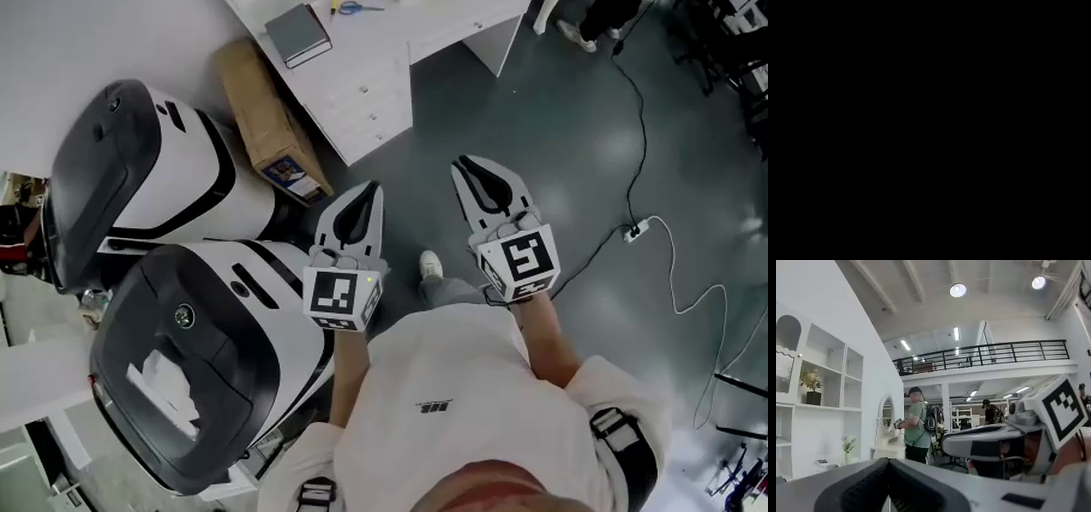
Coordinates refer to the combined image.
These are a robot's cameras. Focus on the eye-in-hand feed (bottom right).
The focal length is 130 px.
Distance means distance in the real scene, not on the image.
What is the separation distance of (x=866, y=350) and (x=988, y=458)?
6.598 ft

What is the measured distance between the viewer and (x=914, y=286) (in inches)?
186.94

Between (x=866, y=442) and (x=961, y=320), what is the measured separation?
5473mm

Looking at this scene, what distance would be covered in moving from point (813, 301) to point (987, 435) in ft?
5.542

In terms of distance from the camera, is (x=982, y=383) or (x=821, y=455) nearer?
(x=821, y=455)

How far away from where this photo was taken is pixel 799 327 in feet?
1.753

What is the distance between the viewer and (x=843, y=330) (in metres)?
1.274

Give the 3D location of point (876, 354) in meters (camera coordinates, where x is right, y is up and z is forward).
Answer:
(-0.947, 0.564, 2.034)

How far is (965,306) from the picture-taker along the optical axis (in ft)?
17.068

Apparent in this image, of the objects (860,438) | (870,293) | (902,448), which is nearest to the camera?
(860,438)

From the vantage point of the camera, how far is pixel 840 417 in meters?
1.112

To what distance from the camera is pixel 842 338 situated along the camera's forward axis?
1.237 m

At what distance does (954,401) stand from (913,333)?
11.922ft

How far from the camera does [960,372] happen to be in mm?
4857

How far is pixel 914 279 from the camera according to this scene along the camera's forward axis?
4.290 metres

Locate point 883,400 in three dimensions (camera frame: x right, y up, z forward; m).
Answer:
(-0.832, -0.243, 2.040)

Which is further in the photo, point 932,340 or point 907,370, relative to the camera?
point 932,340

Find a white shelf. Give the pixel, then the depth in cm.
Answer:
(807, 420), 71.5 cm
